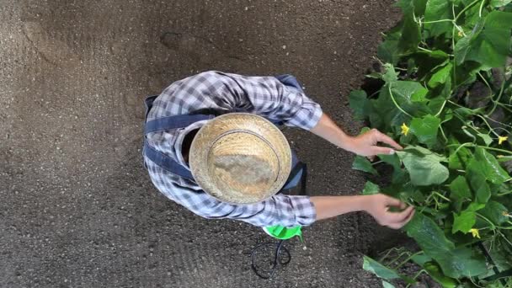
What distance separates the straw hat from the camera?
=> About 2.11 metres
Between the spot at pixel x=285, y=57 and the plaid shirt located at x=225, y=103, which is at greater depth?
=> The spot at pixel x=285, y=57
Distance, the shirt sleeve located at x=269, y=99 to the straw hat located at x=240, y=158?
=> About 0.44 metres
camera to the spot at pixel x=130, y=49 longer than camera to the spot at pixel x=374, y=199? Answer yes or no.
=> Yes
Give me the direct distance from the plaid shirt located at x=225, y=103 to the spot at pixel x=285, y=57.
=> About 0.98 metres
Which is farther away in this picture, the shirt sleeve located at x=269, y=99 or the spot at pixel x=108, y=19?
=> The spot at pixel x=108, y=19
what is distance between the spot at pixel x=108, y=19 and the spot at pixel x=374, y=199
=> About 1.55 metres
